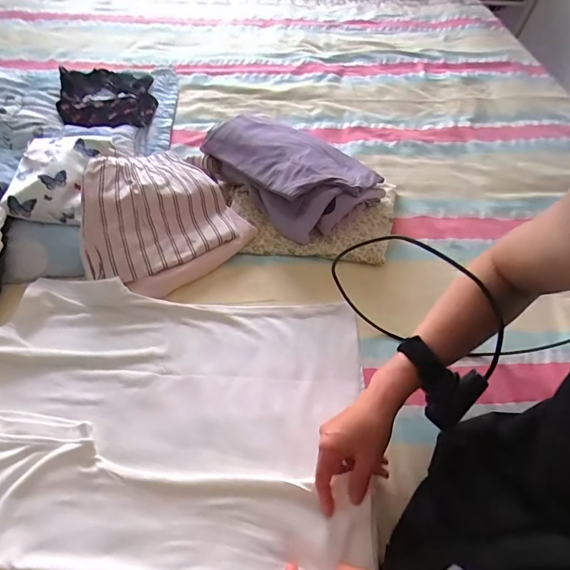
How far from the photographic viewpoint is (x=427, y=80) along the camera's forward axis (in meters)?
1.042

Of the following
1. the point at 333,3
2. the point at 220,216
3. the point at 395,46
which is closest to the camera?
the point at 220,216

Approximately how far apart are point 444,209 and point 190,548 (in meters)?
0.674

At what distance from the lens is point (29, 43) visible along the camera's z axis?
3.353 feet

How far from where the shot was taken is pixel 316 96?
0.964 m

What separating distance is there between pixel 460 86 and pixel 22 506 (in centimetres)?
120.1

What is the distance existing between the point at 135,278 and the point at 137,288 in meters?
0.016

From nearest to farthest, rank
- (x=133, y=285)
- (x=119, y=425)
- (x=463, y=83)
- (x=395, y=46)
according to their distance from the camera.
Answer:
(x=119, y=425)
(x=133, y=285)
(x=463, y=83)
(x=395, y=46)

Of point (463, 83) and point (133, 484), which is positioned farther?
point (463, 83)

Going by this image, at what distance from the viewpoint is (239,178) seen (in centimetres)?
70.2

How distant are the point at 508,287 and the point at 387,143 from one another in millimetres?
566

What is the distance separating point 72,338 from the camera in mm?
565

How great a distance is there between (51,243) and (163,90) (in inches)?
20.09

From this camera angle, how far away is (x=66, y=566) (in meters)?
0.411

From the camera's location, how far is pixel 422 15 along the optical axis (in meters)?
1.352

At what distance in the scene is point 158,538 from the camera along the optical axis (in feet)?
1.425

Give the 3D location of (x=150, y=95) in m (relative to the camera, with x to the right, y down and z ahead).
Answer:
(-0.302, -0.423, 0.871)

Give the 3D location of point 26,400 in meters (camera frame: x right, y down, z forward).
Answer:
(-0.336, 0.150, 0.504)

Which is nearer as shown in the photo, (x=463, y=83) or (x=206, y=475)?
(x=206, y=475)

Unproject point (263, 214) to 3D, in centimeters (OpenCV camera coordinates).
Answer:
(-3.7, -12.2, 68.8)

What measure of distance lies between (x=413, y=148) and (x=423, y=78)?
0.304 metres

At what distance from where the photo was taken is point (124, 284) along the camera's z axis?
59.6 centimetres

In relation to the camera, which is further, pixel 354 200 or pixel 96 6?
pixel 96 6
